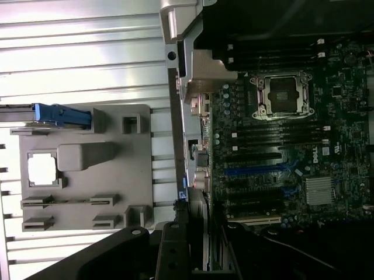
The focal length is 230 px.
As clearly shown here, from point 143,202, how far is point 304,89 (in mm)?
320

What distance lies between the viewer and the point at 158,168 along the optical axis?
15.39 inches

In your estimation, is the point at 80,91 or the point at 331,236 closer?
the point at 331,236

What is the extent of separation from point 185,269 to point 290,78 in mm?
367

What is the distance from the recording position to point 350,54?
366 millimetres

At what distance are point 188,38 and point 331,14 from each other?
0.21 meters

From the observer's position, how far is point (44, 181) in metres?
0.37

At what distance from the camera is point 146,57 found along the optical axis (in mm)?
383

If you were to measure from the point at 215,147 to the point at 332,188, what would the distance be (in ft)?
0.67

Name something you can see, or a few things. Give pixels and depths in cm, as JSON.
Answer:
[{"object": "motherboard", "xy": [281, 146], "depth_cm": 37.2}, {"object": "gpu", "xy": [197, 211], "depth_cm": 14.1}]

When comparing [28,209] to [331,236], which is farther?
[28,209]

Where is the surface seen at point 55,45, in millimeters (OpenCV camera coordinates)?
(-220, -165, 382)

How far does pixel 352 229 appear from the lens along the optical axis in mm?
354

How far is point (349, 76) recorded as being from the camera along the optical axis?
14.59 inches

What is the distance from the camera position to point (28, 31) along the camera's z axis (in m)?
0.38

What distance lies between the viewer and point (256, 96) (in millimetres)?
367

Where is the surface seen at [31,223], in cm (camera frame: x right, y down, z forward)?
(-24.5, 12.8, 35.9)
